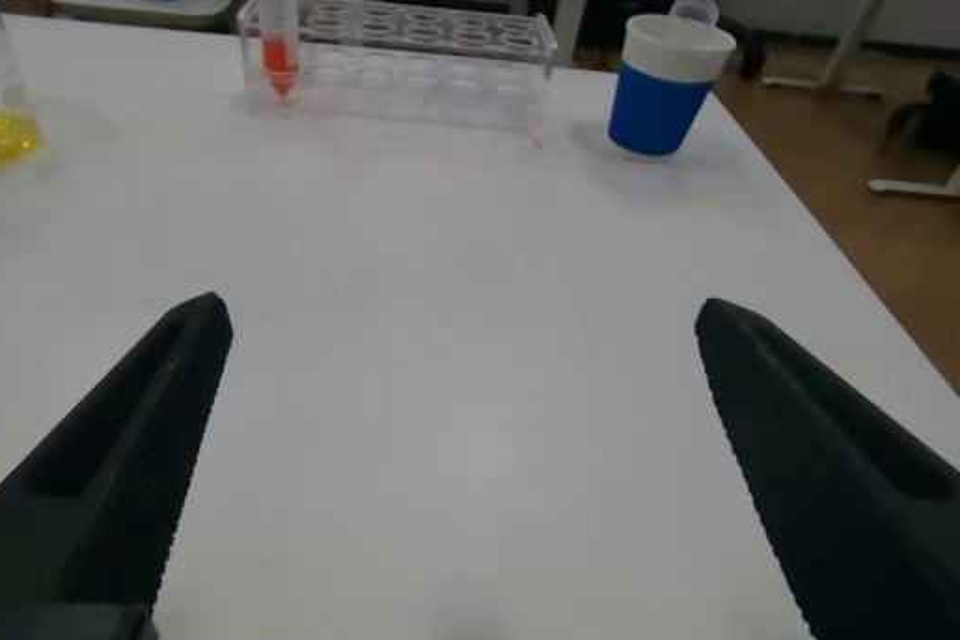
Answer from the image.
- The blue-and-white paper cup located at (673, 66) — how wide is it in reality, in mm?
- 65 mm.
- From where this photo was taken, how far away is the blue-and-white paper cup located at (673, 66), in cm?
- 42.5 cm.
